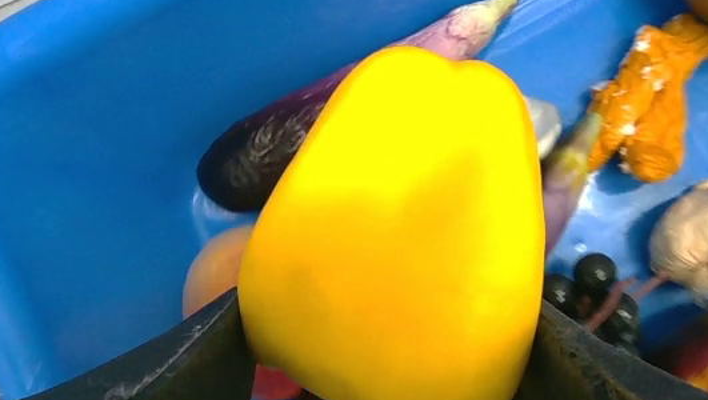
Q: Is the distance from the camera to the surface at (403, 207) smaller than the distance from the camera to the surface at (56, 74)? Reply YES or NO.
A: YES
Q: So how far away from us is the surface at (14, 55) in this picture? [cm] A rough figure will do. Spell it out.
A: eighteen centimetres
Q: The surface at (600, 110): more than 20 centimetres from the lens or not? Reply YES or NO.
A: YES
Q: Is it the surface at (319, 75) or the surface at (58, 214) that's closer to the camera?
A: the surface at (58, 214)
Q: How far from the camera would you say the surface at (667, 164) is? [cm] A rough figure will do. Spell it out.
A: twenty-five centimetres
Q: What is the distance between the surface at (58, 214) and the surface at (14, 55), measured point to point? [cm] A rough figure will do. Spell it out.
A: five centimetres
